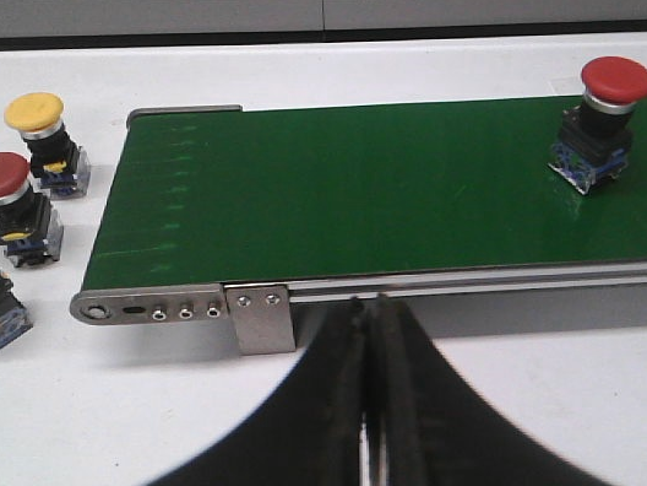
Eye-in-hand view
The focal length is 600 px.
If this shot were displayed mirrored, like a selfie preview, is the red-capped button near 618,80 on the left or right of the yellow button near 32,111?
Left.
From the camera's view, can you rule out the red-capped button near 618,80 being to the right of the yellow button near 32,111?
No.
